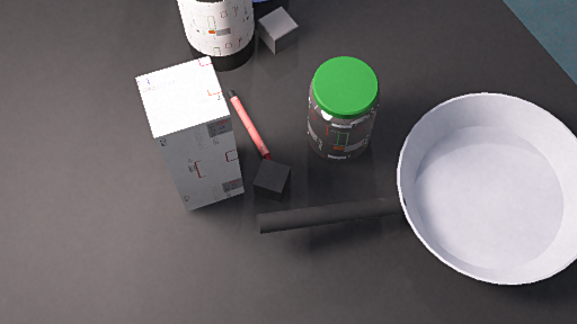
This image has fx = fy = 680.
3D distance between the cube at column 278, row 30 and the spot at column 467, row 192 = 31.6 cm
the jar at column 342, row 108 or the cube at column 278, row 30 farther away = the cube
lens-to-spot at column 218, row 9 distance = 77.3 cm
measured depth of the pen at column 249, row 124 = 86.3 cm
the spot at column 258, row 32 depth (from camera) = 91.5 cm
d(the pen at column 249, row 124, the spot at column 312, row 54) = 13.6 cm
the pan at column 484, row 190 / the spot at column 258, row 32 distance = 36.1 cm
